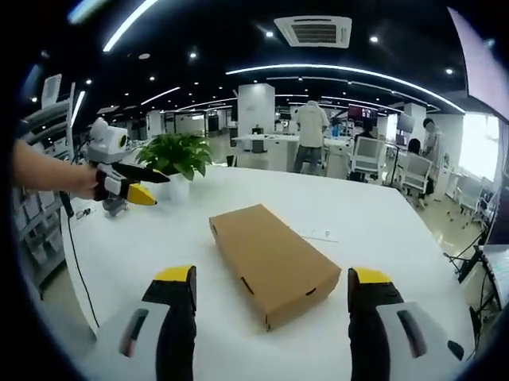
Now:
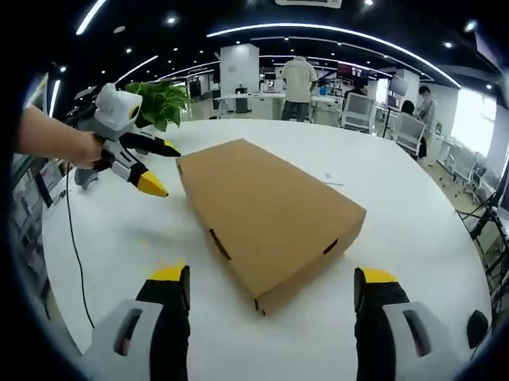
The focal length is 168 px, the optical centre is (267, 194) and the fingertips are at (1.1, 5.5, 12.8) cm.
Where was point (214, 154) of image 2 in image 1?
[238, 216]
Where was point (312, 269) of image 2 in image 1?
[302, 304]
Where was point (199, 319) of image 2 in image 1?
[213, 328]
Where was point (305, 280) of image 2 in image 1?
[299, 312]
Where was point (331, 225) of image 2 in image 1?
[315, 275]
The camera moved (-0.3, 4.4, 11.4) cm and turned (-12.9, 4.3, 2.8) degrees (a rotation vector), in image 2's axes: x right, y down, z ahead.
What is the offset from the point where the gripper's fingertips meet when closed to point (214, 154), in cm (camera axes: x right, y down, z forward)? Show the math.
Same point in image 1: (238, 216)
Lens distortion: too large to triangulate
Depth ~ 28.6 cm
Right of the camera ~ -9.6 cm
Down from the camera ~ -7.2 cm
From the fingertips = (right, down, depth) - fingertips = (-9.6, -7.2, 28.6) - (1.1, 5.5, 12.8) = (-10.7, -12.7, 15.8) cm
Between the fingers? no
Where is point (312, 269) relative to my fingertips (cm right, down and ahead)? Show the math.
Same point in image 1: (302, 304)
Lens distortion: too large to triangulate
Depth ~ 13.6 cm
Right of the camera ~ 4.0 cm
Down from the camera ~ 6.8 cm
From the fingertips = (right, down, depth) - fingertips = (4.0, 6.8, 13.6) - (1.1, 5.5, 12.8) = (2.9, 1.3, 0.8) cm
Between the fingers? maybe
